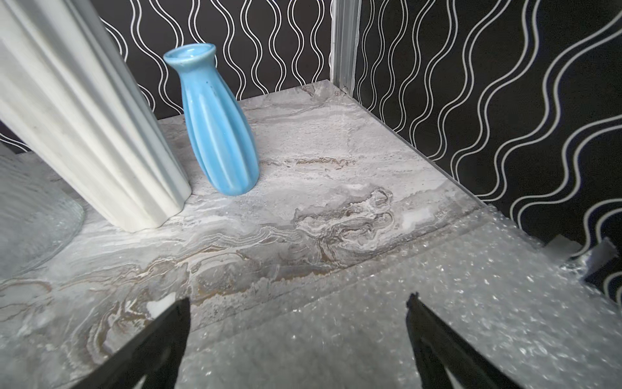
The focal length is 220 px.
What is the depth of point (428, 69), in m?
0.271
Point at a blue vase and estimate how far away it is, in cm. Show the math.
Pixel: (215, 128)
Endpoints: (187, 128), (241, 110)
Size in pixels = sqrt((241 - 187)^2 + (128 - 110)^2) = 57 px
True size: about 4.8 cm
Distance from the camera = focal length * true size / size in pixels = 220 * 4.8 / 57 = 18.5 cm
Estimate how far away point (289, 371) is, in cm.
13.4
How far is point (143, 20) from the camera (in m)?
0.322
